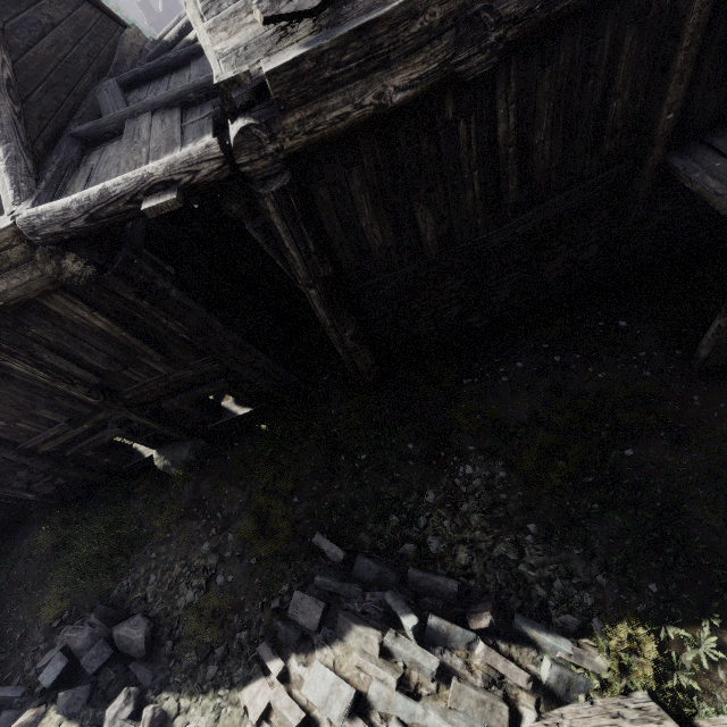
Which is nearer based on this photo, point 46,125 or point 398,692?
point 398,692

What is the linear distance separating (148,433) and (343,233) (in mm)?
5894

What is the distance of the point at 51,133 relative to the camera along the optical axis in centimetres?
507

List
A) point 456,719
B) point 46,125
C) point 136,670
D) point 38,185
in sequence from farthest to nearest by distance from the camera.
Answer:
point 136,670, point 46,125, point 38,185, point 456,719

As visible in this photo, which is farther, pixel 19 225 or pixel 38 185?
pixel 38 185

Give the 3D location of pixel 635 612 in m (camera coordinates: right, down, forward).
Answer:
(3.32, 3.05, 4.44)

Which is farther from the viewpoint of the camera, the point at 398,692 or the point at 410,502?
the point at 410,502

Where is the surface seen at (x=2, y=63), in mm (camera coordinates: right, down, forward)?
(-4496, -3745, 4531)

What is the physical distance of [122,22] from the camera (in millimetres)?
8586

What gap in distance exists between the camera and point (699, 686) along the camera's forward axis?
4000 millimetres

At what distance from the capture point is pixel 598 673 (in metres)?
4.22

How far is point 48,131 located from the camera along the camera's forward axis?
16.5 feet

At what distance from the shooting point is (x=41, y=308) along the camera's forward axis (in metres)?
4.98

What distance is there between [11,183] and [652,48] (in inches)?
294

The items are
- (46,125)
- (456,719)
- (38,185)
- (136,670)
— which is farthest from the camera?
(136,670)

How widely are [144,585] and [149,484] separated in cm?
211

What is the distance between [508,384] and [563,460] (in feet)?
5.17

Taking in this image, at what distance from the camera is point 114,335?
5445mm

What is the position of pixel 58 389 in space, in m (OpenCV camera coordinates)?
(-5.18, 0.43, 6.17)

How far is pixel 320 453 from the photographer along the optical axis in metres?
7.02

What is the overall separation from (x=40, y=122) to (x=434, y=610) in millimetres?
8474

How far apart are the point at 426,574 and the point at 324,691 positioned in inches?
71.9

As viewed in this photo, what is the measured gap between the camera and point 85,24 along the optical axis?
7055mm
